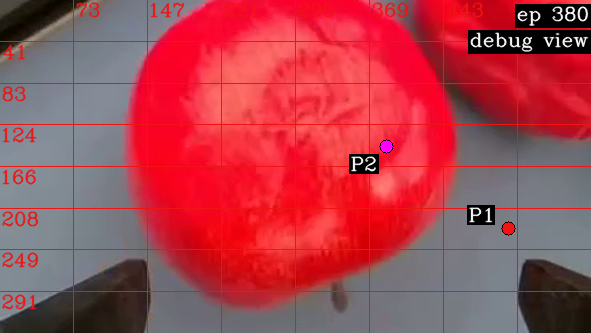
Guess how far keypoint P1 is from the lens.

0.191m

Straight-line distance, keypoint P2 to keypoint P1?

0.105m

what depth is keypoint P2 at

0.109m

